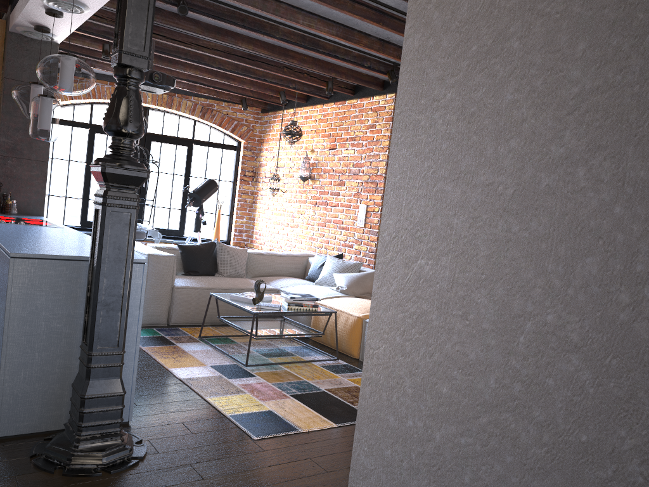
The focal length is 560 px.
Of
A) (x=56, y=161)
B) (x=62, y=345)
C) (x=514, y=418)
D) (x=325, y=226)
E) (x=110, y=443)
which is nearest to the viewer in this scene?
(x=514, y=418)

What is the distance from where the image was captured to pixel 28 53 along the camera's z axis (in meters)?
4.96

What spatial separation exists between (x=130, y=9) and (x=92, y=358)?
146 cm

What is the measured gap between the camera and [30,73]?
498 centimetres

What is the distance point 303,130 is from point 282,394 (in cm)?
476

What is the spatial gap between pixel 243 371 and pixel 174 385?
0.56m

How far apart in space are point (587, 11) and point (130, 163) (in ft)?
6.78

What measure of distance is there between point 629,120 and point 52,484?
2.37 m

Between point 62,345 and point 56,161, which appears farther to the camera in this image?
point 56,161

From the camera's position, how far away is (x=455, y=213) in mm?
726

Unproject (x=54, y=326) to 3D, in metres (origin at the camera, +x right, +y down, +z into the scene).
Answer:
(-1.24, 0.37, 2.58)

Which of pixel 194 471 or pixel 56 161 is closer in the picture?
pixel 194 471

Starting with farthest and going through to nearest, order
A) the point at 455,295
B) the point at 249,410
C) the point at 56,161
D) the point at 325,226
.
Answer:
1. the point at 56,161
2. the point at 325,226
3. the point at 249,410
4. the point at 455,295

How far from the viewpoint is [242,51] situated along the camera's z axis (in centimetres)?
577

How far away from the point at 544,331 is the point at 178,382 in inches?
128

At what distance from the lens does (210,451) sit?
2644 mm

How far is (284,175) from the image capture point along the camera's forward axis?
26.0 ft

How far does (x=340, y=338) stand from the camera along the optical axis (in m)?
4.80

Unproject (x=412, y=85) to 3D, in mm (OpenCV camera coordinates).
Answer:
(126, -231, 804)

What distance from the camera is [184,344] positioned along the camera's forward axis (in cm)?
449

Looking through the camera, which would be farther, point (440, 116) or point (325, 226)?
point (325, 226)

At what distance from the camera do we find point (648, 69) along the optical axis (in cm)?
54

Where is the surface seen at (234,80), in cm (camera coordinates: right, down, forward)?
(-110, -203, 686)
